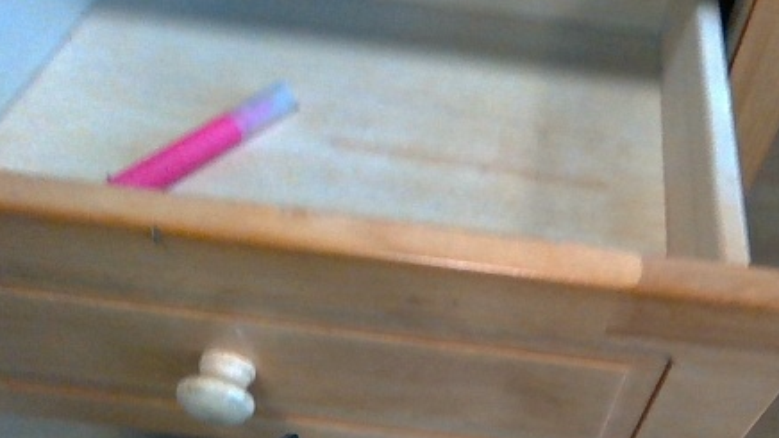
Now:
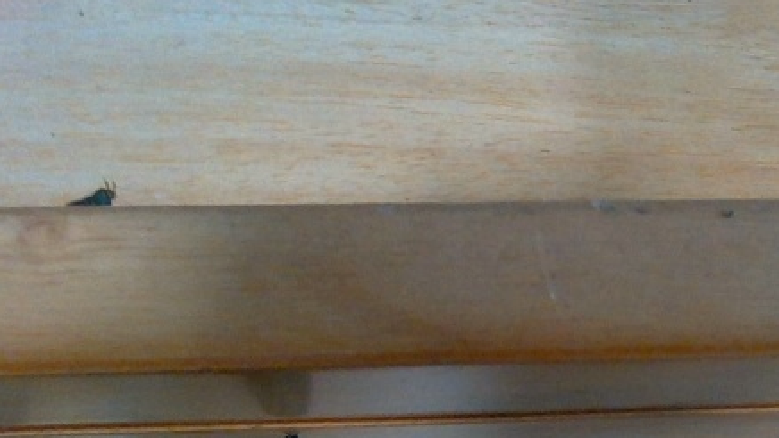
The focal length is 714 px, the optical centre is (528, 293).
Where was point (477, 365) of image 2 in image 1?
moved
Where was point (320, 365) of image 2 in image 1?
moved
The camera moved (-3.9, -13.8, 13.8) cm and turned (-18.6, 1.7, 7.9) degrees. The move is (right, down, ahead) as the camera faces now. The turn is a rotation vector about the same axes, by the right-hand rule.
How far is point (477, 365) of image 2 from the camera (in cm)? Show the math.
Match in image 1: it moved, so can't triangulate
Estimated depth ≈ 6.8 cm
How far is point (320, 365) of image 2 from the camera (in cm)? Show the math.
Match in image 1: it moved, so can't triangulate
Estimated depth ≈ 6.8 cm
